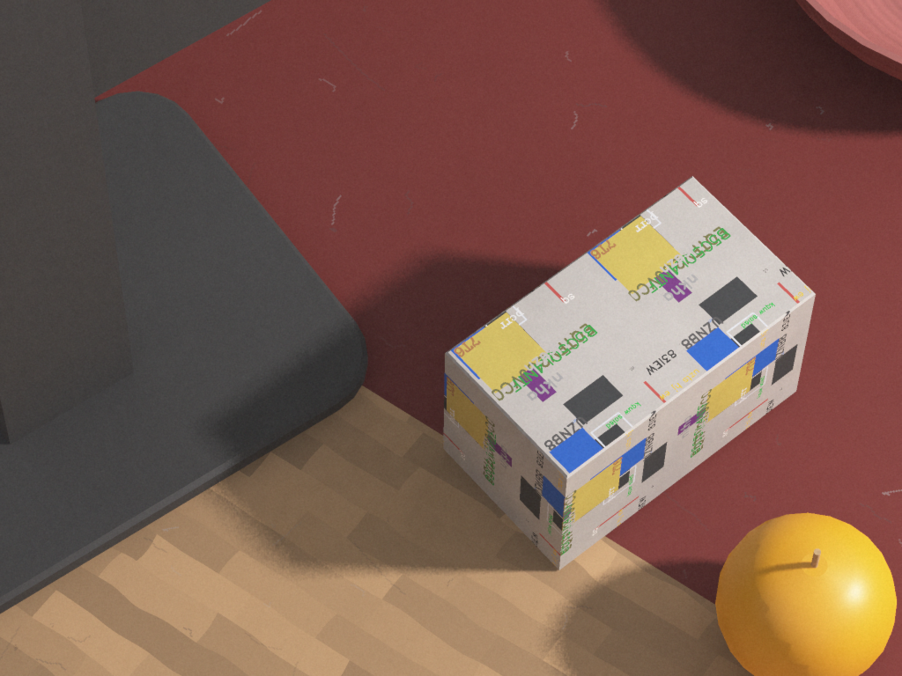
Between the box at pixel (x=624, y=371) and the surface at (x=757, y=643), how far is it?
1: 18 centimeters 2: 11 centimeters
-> 2
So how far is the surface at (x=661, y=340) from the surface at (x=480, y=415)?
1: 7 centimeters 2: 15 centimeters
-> 1
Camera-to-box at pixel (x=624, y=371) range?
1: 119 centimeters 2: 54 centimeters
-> 1
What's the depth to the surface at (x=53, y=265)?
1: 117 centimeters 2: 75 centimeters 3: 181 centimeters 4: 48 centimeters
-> 1
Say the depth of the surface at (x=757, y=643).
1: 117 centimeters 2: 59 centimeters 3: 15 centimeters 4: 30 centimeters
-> 1
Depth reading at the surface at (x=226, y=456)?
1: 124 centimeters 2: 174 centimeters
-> 1
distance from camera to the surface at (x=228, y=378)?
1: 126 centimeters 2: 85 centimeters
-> 1
